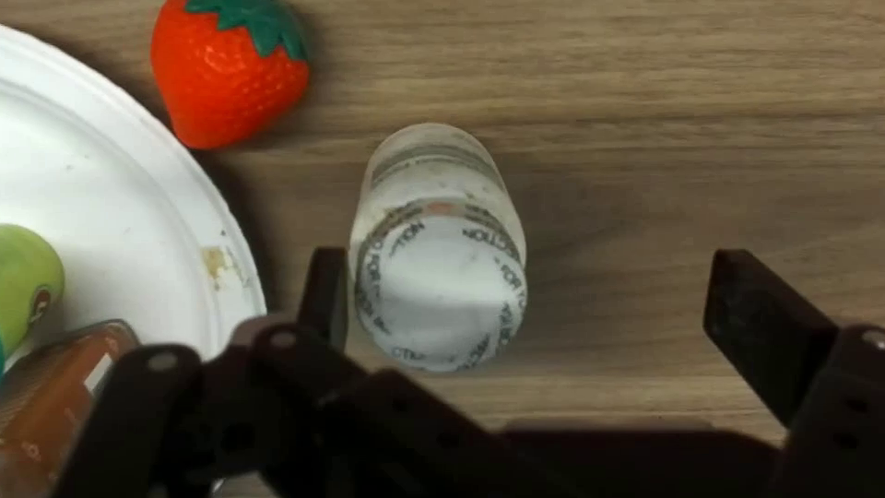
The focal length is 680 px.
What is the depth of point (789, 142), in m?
0.229
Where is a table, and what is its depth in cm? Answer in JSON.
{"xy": [730, 54], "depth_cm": 22.1}
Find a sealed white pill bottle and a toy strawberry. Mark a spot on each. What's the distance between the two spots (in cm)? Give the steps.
Sealed white pill bottle: at (440, 248), depth ≈ 15.1 cm
Toy strawberry: at (229, 64), depth ≈ 18.0 cm
Offset in the image plane ≈ 7.1 cm
Depth offset = 18.0 − 15.1 = 2.9 cm
Straight-line distance = √(offset in the image plane² + depth offset²) = √(7.1² + 2.9²) = 7.7 cm
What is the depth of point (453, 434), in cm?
8.6
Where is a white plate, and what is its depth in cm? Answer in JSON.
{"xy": [85, 128], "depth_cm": 21.4}
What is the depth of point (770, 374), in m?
0.133
